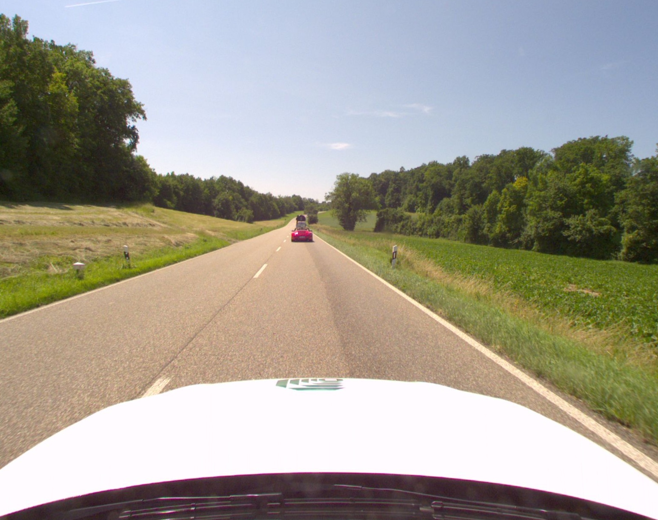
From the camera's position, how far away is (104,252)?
17026mm

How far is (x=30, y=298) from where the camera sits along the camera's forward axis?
7936mm

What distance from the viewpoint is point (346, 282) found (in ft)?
35.8

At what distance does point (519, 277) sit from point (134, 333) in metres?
26.6

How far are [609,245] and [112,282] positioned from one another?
7872 centimetres

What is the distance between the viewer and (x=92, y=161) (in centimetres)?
7368

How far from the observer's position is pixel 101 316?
7011 mm

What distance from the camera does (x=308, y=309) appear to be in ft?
24.8

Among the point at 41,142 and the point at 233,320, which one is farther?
the point at 41,142

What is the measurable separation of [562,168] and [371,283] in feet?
278

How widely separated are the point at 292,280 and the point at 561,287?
1897 cm

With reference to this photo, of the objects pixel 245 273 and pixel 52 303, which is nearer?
pixel 52 303

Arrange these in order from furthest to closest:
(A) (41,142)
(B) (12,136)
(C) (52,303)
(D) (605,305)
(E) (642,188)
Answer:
(E) (642,188), (A) (41,142), (B) (12,136), (D) (605,305), (C) (52,303)

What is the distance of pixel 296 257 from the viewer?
19.0 meters

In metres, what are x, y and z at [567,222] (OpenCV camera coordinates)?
(41.08, -6.81, 74.59)

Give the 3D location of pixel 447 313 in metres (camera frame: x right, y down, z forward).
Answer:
(1.92, 0.85, 7.09)

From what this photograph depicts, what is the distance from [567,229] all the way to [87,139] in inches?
3198

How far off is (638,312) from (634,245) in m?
59.8

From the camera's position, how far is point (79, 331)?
236 inches

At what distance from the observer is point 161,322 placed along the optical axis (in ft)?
21.4

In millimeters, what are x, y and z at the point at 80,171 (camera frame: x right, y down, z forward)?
(-36426, -12642, 56865)

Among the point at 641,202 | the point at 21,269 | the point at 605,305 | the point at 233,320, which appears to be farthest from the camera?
the point at 641,202

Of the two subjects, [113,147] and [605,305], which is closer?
[605,305]
